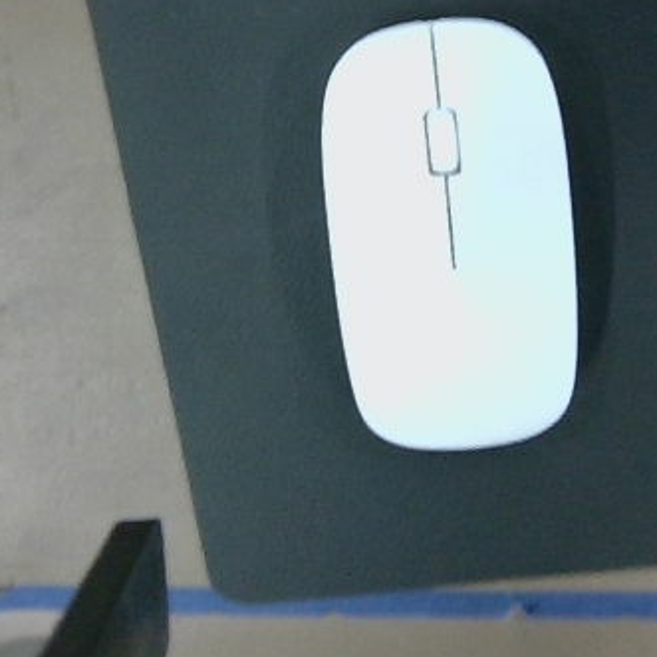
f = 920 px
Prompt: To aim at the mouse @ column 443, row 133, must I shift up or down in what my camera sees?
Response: Up

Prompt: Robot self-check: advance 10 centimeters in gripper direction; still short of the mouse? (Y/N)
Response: N

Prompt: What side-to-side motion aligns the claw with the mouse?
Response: Right: 0.5 centimeters

